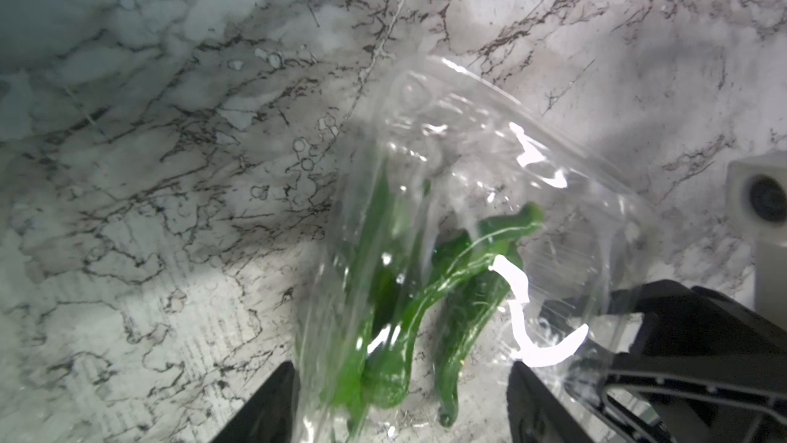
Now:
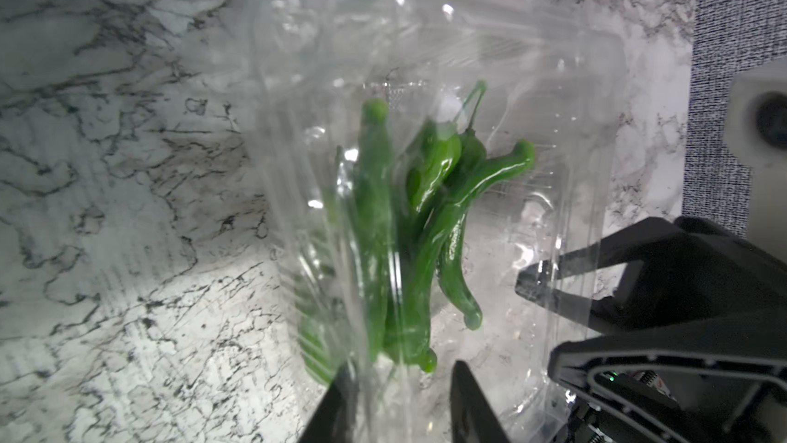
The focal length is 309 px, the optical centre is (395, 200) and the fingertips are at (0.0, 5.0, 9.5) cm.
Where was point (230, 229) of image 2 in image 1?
[290, 300]
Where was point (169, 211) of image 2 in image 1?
[238, 288]
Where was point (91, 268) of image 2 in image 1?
[177, 341]
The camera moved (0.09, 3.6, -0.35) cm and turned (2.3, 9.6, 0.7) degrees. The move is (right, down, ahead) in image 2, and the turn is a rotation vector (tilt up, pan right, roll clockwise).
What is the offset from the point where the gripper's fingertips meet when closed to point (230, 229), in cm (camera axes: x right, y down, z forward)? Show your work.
In image 1: (290, 300)
Lens distortion: small
Corrected for the turn = (290, 300) rotated by (-2.3, -9.6, -0.7) degrees = (227, 324)
Disparity in y = 324 - 229 = 95 px
Pixels from centre = 324 - 200 = 124 px
Depth = (focal length * move down - pixels from centre * move ahead) / disparity = (309 * 3.6 - 124 * (-0.35)) / 95 = (1112.4 - (-43.4)) / 95 = 1155.8 / 95 = 12.2 cm
Right of the camera = (x - centre x) * depth / focal length = (230 - 395) * 12.2 / 309 = -6.5 cm
Down from the camera = (y - centre y) * depth / focal length = (229 - 200) * 12.2 / 309 = 1.1 cm
From the fingertips = (right, down, depth) - fingertips = (-6.5, 1.1, 12.2) - (0.0, 5.0, 9.5) = (-6.5, -3.9, 2.7) cm
Between the fingers? no
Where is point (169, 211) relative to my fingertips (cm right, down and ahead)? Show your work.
In image 1: (238, 288)
Lens distortion: small
Corrected for the turn = (238, 288) rotated by (-2.3, -9.6, -0.7) degrees = (165, 315)
Disparity in y = 315 - 211 = 104 px
Pixels from centre = 315 - 200 = 115 px
Depth = (focal length * move down - pixels from centre * move ahead) / disparity = (309 * 3.6 - 115 * (-0.35)) / 104 = (1112.4 - (-40.25)) / 104 = 1152.65 / 104 = 11.1 cm
Right of the camera = (x - centre x) * depth / focal length = (169 - 395) * 11.1 / 309 = -8.1 cm
Down from the camera = (y - centre y) * depth / focal length = (211 - 200) * 11.1 / 309 = 0.4 cm
From the fingertips = (right, down, depth) - fingertips = (-8.1, 0.4, 11.1) - (0.0, 5.0, 9.5) = (-8.1, -4.6, 1.6) cm
Between the fingers? no
